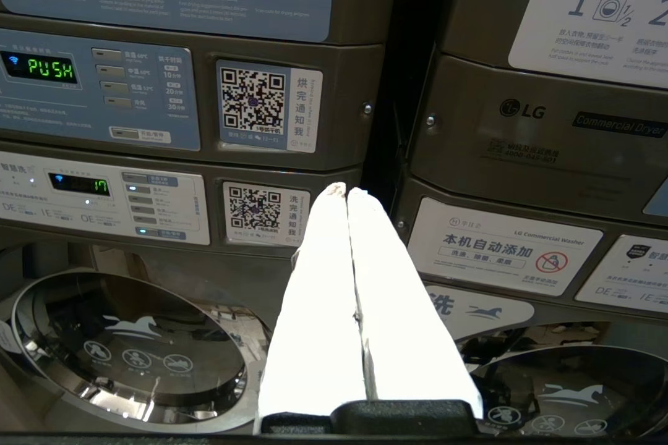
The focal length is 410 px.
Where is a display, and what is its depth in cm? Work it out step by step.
Location: (26, 65)
Opposite edges: (3, 63), (74, 71)
Size in pixels = sqrt((74 - 3)^2 + (71 - 63)^2) = 71 px
True size: about 6.6 cm
Depth = focal length * true size / size in pixels = 410 * 6.6 / 71 = 38.1 cm
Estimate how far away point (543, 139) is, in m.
0.362
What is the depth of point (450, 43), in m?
0.343
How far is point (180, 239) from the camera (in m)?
0.496
